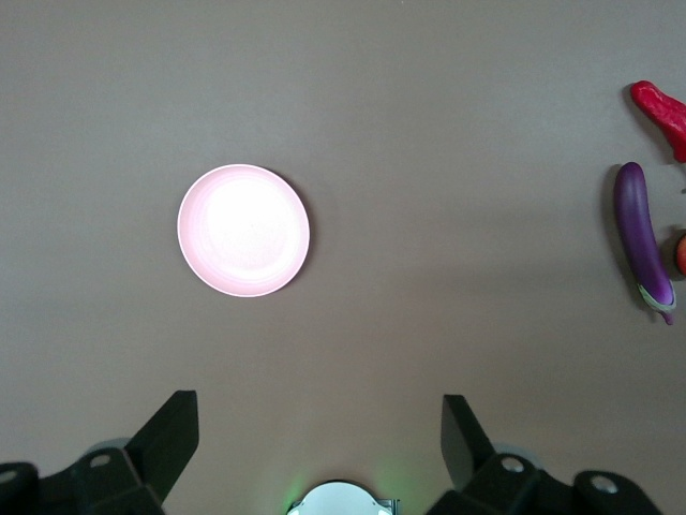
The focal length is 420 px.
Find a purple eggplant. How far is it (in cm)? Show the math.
Location: (632, 214)
Endpoints: (621, 166), (659, 313)
Apparent size = √((659 - 621)² + (313 - 166)²) = 152 px
Physical size ≈ 22.5 cm
Distance from the camera = focal length · physical size / apparent size = 420 · 22.5 / 152 = 62.2 cm
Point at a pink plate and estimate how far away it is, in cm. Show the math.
Location: (243, 227)
Endpoints: (243, 164), (243, 296)
Apparent size = 296 - 164 = 132 px
Physical size ≈ 19.7 cm
Distance from the camera = focal length · physical size / apparent size = 420 · 19.7 / 132 = 62.7 cm
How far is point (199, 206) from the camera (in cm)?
61.7
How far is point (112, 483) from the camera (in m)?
0.095
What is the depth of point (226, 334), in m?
0.675
